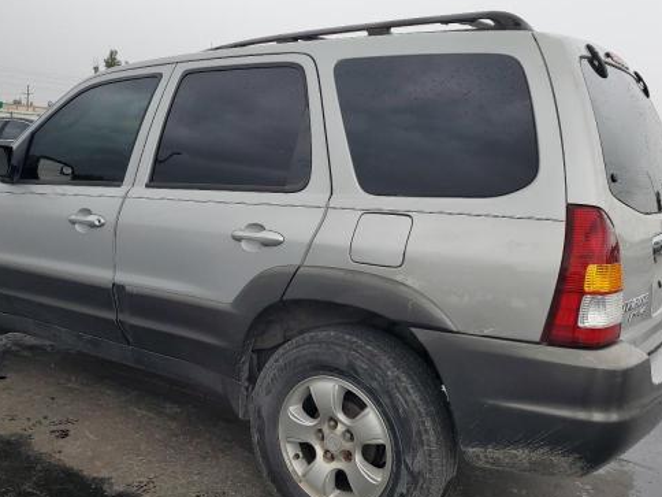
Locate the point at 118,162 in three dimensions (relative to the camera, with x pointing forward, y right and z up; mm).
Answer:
(3098, -1048, 425)

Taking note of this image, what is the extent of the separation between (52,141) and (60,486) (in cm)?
181

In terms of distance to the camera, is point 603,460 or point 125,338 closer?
point 603,460

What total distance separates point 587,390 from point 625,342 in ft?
0.87

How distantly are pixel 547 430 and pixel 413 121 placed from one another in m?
1.13

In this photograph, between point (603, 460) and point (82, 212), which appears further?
point (82, 212)

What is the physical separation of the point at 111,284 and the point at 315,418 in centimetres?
123

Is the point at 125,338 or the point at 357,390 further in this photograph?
the point at 125,338

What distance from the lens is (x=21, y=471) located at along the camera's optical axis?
2754 millimetres

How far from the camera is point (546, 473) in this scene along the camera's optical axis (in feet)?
6.92

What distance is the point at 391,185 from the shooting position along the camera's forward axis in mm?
2292

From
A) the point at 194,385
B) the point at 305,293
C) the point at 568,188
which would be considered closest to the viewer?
the point at 568,188

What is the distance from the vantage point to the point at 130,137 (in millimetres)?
3087

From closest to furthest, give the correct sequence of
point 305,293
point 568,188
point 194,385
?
point 568,188, point 305,293, point 194,385

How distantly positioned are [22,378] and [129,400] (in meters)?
0.79

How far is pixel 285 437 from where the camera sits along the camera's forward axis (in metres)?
2.47

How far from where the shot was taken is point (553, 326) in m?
1.99

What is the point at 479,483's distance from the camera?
2.99 meters

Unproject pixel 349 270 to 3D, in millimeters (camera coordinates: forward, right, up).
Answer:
(2277, 65, -78)

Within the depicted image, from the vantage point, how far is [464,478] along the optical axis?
120 inches

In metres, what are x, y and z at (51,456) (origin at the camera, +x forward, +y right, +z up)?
(2.91, -1.32, -0.98)

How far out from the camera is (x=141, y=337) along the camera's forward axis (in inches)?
117

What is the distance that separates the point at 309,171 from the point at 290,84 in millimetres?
423
